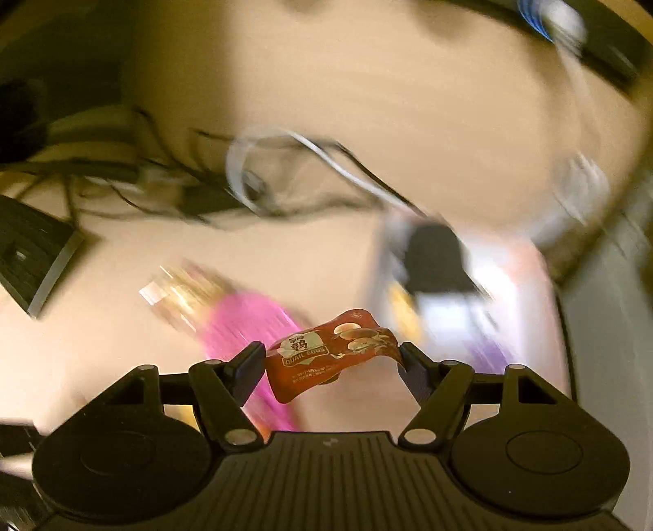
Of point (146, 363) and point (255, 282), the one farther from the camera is point (255, 282).
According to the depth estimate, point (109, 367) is 0.237 meters from the camera.
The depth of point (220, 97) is 0.333 meters.
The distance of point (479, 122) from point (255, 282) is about 0.310 meters.
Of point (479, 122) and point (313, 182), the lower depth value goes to point (479, 122).
